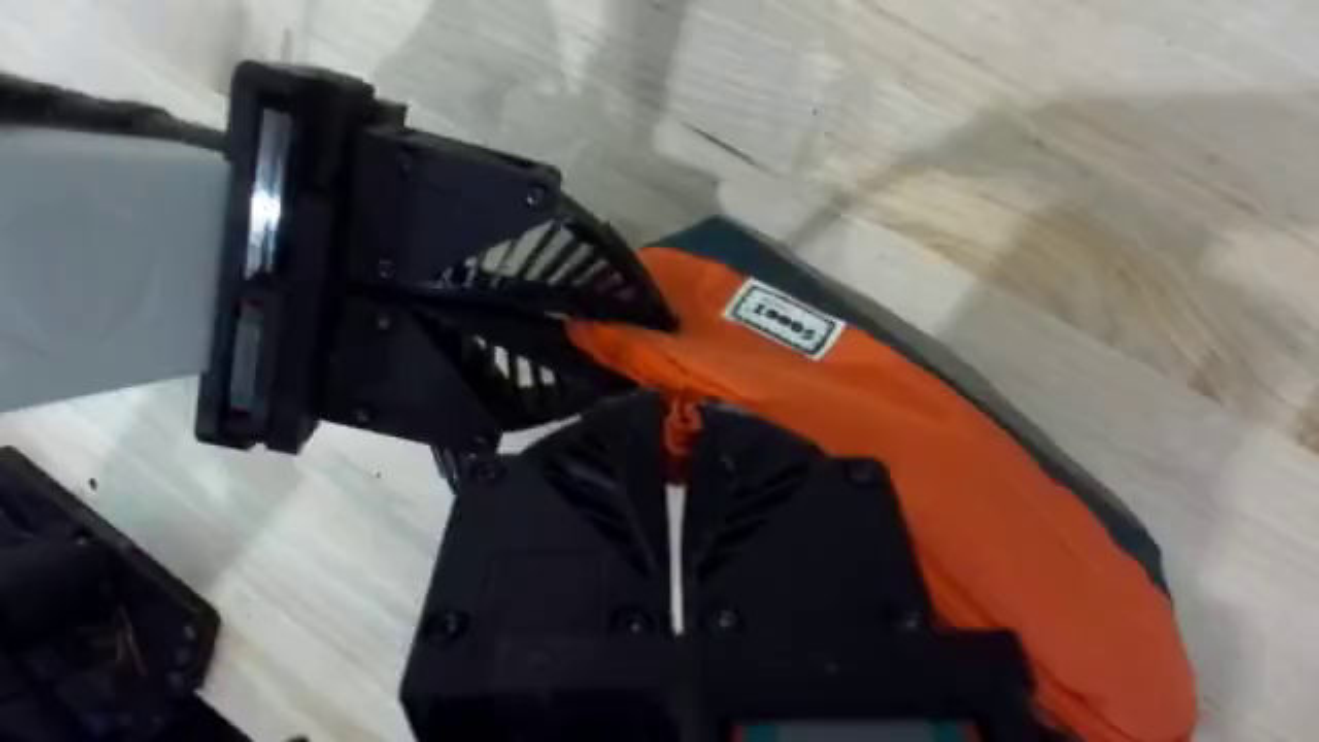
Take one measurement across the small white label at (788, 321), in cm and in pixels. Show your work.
Physical size ≈ 3.7 cm
Endpoints: (734, 295), (832, 343)
Size in pixels = sqrt((832 - 734)^2 + (343 - 295)^2) = 109 px
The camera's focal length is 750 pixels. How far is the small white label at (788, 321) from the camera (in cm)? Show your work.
Distance = focal length * physical size / size in pixels = 750 * 3.7 / 109 = 25.5 cm
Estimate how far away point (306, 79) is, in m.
0.181
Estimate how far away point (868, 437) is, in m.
0.217
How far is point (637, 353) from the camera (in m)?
0.222
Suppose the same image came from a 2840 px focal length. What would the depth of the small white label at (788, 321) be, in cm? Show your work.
Distance = focal length * physical size / size in pixels = 2840 * 3.7 / 109 = 96.4 cm
